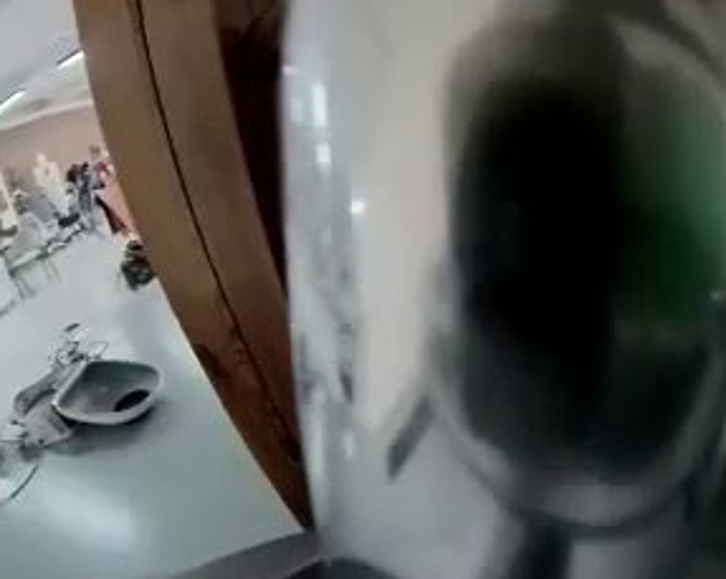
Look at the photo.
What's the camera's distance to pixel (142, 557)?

85.0 cm

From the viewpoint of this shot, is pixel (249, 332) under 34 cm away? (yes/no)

No

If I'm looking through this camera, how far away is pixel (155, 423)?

132.5 cm

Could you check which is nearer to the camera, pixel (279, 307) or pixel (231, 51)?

Pixel (231, 51)

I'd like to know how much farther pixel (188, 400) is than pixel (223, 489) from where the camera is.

39.0 cm

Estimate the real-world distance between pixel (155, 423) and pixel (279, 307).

122.4 cm

